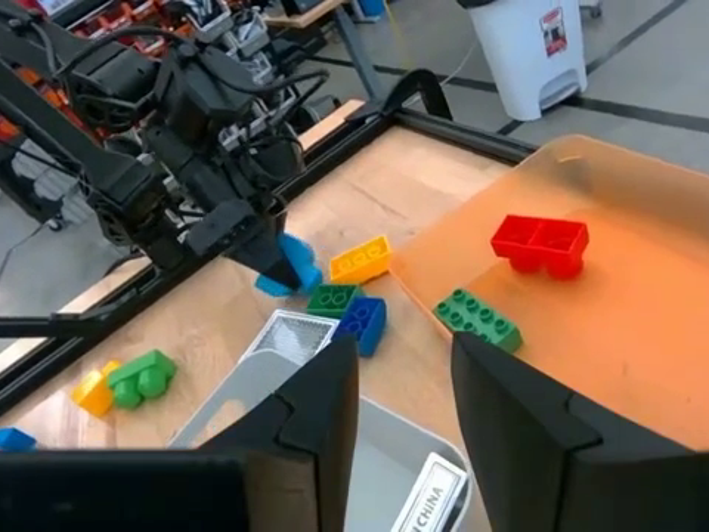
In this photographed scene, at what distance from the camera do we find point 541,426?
63 millimetres

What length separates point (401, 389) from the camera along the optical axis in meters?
0.36

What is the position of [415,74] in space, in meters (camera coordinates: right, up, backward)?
(0.087, 0.272, -0.677)

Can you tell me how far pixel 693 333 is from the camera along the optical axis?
0.29 meters

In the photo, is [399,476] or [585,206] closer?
[399,476]

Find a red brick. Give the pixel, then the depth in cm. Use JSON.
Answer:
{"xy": [541, 243], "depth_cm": 35.7}

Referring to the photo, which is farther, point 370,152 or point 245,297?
point 370,152

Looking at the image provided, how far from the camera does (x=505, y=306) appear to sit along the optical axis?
14.57 inches

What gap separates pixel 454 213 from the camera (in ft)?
1.23

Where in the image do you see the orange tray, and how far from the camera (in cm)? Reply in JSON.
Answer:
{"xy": [681, 355], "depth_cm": 28.4}

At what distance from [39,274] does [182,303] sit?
131.17 inches

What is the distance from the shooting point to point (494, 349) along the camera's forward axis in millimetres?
93

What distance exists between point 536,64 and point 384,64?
68.75 inches

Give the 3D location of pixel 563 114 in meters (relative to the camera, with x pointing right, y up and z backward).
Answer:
(0.901, 0.652, -2.041)

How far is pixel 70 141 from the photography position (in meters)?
0.54

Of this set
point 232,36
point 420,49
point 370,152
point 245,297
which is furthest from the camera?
point 420,49

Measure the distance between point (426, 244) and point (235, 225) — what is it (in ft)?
0.51

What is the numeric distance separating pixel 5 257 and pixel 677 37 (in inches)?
184.16

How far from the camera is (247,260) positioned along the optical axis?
1.500 feet
